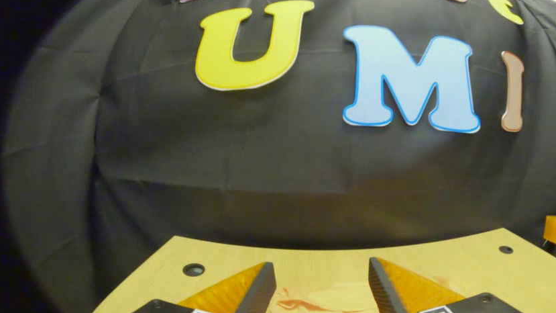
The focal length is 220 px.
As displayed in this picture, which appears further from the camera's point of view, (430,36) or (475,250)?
(430,36)

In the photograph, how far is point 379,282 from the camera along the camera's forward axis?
0.285ft

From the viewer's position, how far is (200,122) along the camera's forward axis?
1.893 feet

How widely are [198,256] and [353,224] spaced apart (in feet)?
1.41

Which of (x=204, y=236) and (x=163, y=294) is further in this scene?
(x=204, y=236)

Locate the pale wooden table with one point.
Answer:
(494, 273)

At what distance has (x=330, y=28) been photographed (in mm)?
506

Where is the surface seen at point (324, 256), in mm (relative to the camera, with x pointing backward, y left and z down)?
(-482, -109, 288)

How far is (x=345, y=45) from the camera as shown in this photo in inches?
19.67

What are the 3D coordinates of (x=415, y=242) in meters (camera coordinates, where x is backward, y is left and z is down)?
(-0.476, -0.385, 0.283)

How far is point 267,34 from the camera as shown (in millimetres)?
551

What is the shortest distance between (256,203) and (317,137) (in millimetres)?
248

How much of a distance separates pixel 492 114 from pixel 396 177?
0.43 m

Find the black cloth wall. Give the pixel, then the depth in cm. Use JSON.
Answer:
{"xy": [307, 176], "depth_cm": 52.6}

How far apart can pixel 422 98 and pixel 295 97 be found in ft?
1.10

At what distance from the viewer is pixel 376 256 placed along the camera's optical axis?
1.474 ft

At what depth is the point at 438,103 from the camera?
1.441ft

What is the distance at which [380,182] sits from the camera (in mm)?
481
